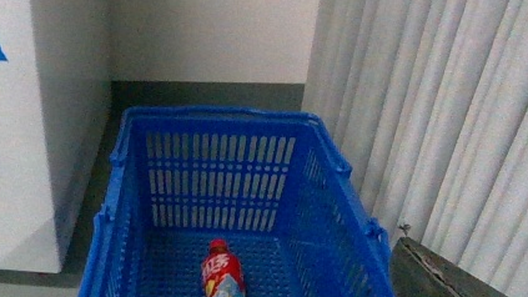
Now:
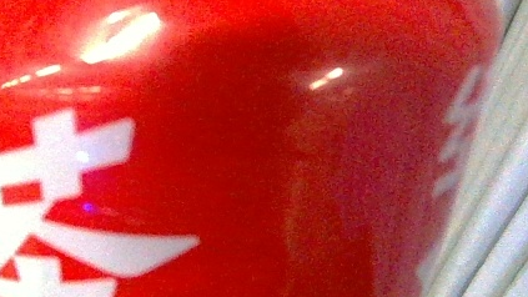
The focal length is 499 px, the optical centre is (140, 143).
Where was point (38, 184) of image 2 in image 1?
out of view
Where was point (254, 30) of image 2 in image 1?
out of view
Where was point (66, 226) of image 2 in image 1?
out of view
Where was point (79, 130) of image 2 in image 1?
out of view
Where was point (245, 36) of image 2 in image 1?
out of view
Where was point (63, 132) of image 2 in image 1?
out of view
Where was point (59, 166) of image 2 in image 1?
out of view
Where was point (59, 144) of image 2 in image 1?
out of view
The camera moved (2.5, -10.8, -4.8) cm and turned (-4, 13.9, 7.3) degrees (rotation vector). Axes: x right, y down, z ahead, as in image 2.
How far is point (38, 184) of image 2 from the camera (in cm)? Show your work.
Match in image 1: out of view, so can't triangulate
Estimated depth ≈ 6.6 cm
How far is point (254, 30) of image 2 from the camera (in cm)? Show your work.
Match in image 1: out of view, so can't triangulate
Estimated depth ≈ 6.3 cm
